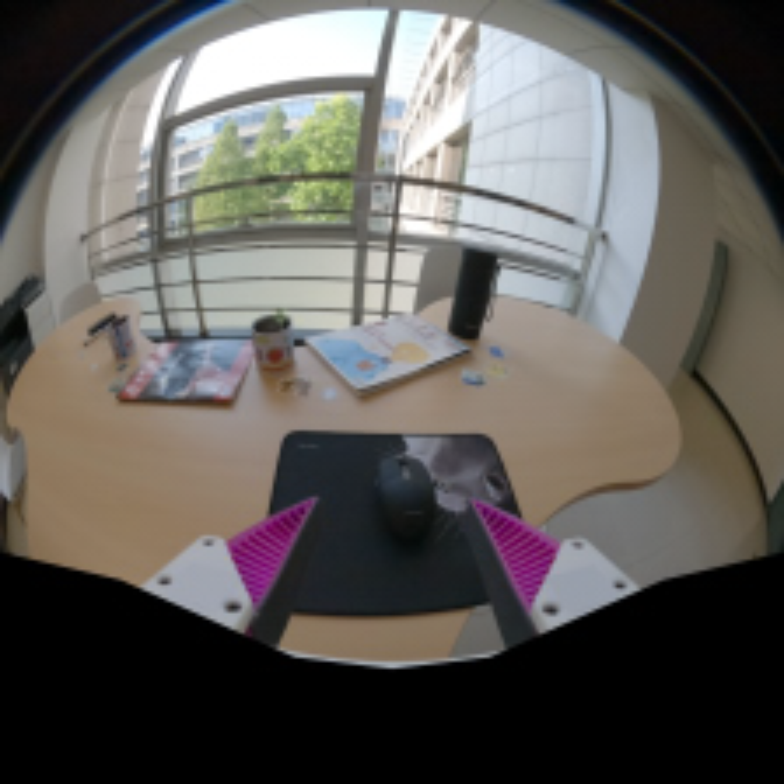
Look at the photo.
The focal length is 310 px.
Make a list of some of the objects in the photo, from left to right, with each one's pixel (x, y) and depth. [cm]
- red magazine: [211, 369], 49.9 cm
- pen holder: [271, 334], 46.4 cm
- black mouse pad: [355, 565], 27.3 cm
- white book: [379, 355], 57.3 cm
- black computer mouse: [404, 488], 30.9 cm
- small puzzle piece: [470, 376], 56.9 cm
- black cylindrical speaker: [474, 288], 62.0 cm
- small puzzle piece: [498, 369], 60.1 cm

